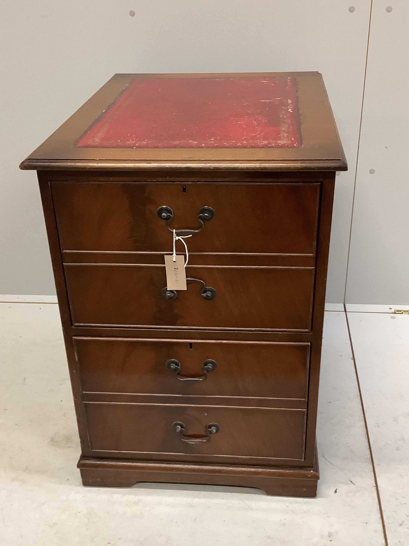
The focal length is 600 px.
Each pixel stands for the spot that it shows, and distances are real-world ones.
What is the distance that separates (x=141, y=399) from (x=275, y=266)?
457 mm

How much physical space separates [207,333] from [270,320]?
14 cm

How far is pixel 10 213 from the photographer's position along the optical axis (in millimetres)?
2045

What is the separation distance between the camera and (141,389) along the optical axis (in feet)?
4.46

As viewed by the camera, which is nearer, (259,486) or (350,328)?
(259,486)

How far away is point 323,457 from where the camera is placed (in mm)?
1526

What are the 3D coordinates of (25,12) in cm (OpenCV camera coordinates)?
(-52, -76, 174)

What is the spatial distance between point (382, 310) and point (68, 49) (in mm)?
1319

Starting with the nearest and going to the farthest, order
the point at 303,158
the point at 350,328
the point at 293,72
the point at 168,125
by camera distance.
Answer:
1. the point at 303,158
2. the point at 168,125
3. the point at 293,72
4. the point at 350,328

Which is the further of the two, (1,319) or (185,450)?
(1,319)

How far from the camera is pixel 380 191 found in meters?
1.90

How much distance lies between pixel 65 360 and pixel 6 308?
1.37 feet

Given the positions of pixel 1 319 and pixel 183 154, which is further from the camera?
pixel 1 319

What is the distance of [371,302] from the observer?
2.09m

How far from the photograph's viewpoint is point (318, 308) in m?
1.21

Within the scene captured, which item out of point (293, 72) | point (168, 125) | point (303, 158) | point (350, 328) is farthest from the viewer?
point (350, 328)

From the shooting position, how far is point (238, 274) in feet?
3.92

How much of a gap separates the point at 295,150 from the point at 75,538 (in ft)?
3.17

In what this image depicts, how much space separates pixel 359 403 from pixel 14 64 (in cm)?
142

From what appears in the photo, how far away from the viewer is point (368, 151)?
1835mm

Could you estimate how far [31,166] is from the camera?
1108 millimetres

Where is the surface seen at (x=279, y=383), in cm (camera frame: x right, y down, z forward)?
(16, 24, 131)

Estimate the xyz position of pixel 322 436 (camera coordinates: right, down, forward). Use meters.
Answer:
(0.31, 0.43, 1.59)
